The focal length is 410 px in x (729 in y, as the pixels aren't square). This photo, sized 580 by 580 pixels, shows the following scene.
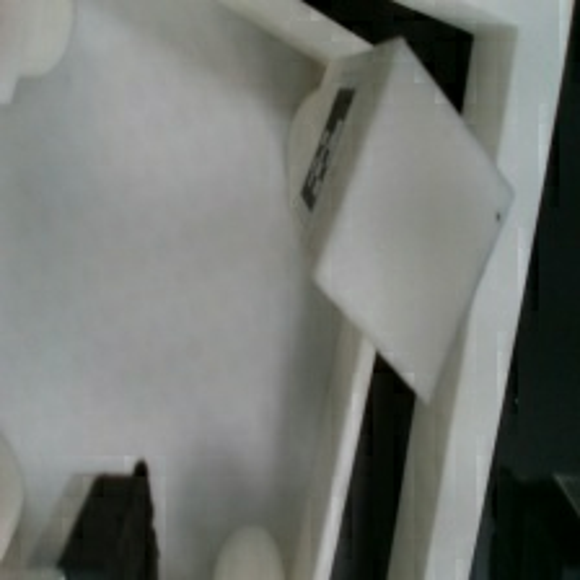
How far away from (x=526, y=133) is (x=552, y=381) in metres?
0.089

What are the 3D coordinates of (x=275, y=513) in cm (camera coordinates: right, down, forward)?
(-0.9, 6.0, 19.1)

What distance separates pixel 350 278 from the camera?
0.274 feet

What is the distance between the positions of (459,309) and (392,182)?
0.86 inches

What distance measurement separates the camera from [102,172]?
0.522 ft

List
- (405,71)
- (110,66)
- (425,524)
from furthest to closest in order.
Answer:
(425,524)
(110,66)
(405,71)

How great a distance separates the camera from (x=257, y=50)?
160mm

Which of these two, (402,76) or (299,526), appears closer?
(402,76)

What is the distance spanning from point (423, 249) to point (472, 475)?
10.7cm

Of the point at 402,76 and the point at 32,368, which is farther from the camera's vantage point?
the point at 32,368

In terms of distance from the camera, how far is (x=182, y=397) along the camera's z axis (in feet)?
0.581

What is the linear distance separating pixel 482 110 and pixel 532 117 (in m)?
0.018

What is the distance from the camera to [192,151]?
162 mm

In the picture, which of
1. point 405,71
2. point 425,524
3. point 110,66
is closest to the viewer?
point 405,71

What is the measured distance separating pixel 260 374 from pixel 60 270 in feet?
0.273

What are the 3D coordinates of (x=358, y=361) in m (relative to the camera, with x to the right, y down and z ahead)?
(0.025, 0.017, 0.158)

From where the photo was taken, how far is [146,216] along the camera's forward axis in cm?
16.4

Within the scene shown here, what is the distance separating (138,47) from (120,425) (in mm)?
88

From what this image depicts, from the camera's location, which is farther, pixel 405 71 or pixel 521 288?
pixel 521 288

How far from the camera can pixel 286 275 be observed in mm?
175

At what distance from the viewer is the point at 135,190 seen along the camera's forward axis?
162 millimetres

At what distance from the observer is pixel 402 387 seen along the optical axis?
192 mm

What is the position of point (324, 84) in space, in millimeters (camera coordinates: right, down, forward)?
(11, -41, 147)
